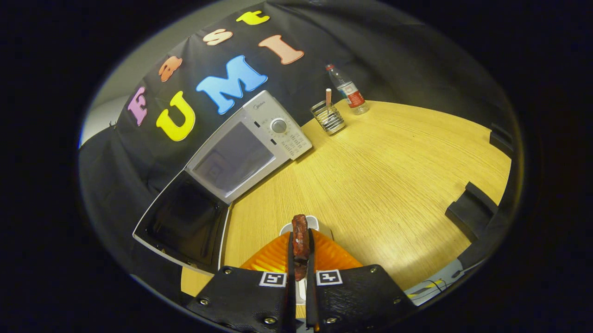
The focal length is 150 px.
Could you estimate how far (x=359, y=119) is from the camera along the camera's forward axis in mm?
406

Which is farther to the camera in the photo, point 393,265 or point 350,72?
point 350,72

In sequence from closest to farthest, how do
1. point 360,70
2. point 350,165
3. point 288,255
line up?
point 288,255 → point 350,165 → point 360,70

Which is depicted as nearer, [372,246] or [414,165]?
[372,246]

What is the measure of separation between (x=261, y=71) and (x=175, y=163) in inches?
33.04

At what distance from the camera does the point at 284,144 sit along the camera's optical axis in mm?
409

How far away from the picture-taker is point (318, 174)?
1.094 ft

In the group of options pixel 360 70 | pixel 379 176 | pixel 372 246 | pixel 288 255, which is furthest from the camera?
pixel 360 70

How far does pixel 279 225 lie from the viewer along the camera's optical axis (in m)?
0.28

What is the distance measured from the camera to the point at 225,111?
0.71m

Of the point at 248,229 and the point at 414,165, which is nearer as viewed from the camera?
the point at 414,165

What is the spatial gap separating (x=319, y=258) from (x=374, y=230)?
4.42 inches

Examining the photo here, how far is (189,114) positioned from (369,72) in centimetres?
102.2

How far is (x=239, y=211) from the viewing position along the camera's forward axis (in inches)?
17.27

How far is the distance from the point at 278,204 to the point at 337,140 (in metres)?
0.25

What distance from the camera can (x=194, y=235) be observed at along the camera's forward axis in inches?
11.71

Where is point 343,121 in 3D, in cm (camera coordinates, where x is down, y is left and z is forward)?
(-17.4, -12.9, 41.9)

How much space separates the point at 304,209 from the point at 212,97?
84.6cm

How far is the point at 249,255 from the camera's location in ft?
0.86

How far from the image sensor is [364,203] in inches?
8.07

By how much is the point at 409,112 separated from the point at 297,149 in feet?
1.07

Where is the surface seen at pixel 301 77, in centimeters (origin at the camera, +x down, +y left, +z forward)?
(-59.4, -0.4, 67.3)

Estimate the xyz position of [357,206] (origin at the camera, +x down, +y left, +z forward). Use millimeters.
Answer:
(59, -84, 208)
